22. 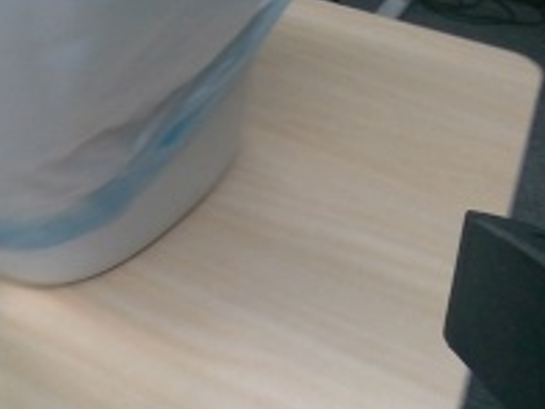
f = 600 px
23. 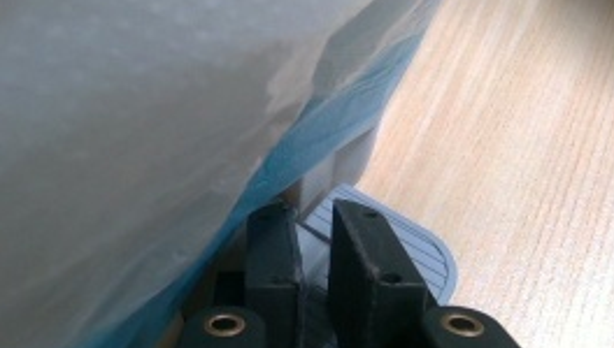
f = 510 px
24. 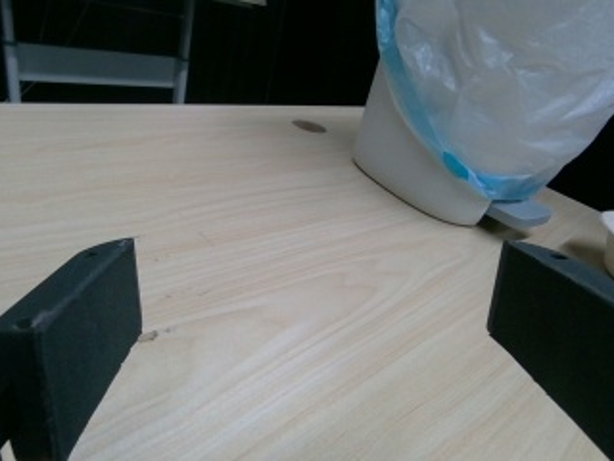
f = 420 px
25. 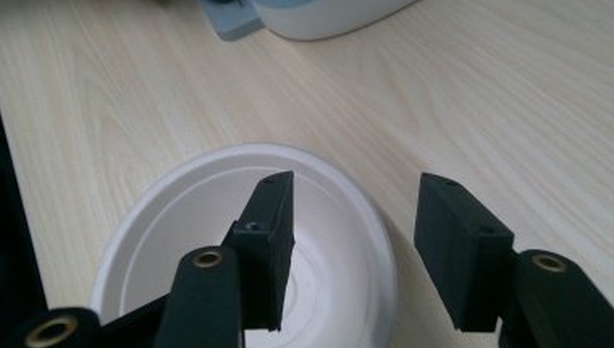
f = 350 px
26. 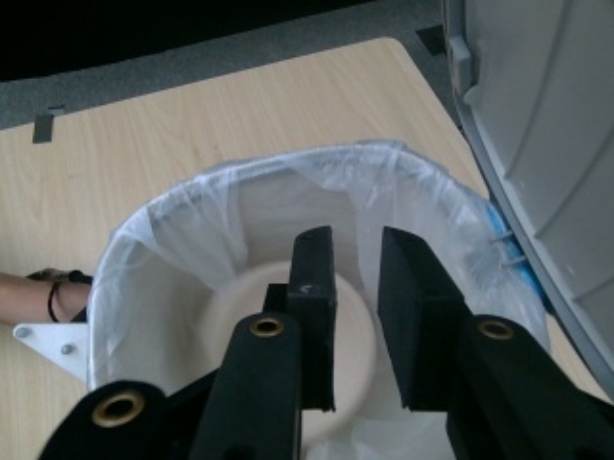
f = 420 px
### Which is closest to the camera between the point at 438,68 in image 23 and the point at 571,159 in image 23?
The point at 571,159 in image 23, by the look of it.

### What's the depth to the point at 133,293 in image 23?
That's 8.4 centimeters.

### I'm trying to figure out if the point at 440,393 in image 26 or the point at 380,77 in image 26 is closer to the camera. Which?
The point at 440,393 in image 26 is nearer the lens.

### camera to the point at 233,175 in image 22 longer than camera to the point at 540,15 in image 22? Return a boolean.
false

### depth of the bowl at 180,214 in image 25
Somewhere near 18.1 centimeters.

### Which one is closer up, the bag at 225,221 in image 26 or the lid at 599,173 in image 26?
The lid is closer.

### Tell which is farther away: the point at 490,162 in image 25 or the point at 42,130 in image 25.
That's the point at 42,130 in image 25.

